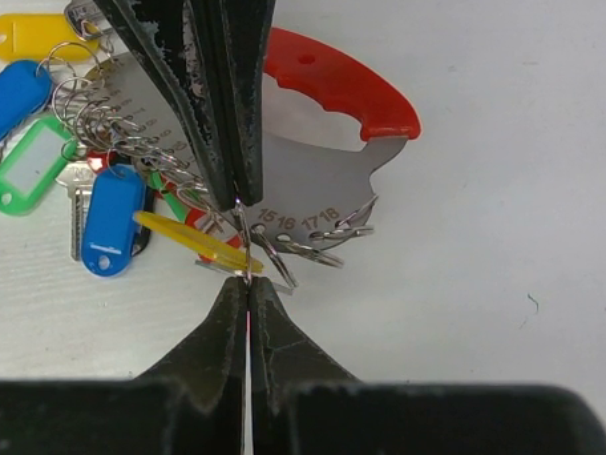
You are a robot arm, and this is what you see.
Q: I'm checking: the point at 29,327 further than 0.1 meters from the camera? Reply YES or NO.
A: YES.
